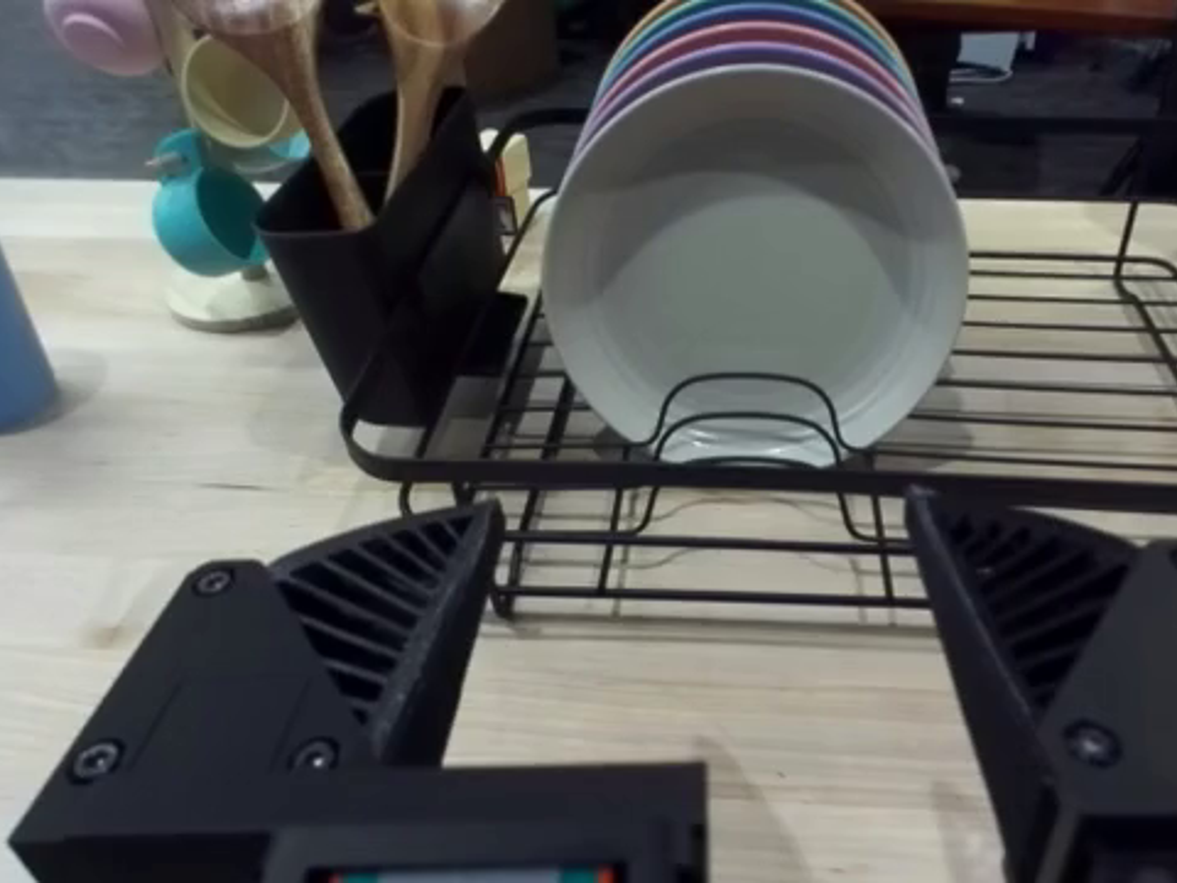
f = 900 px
How wide should I open the fingers to get around the white plate?
1: 3.2 in
2: 6.7 in
2
I'd like the distance from the camera to the utensil holder.
1: 14.1 in
2: 7.7 in
1
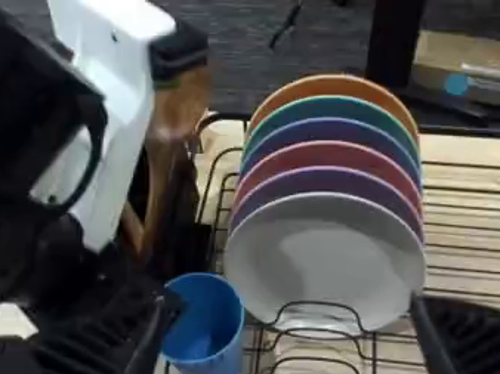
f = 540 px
I'd like the distance from the camera to the white plate.
1: 37.1 in
2: 18.8 in
3: 9.6 in
2
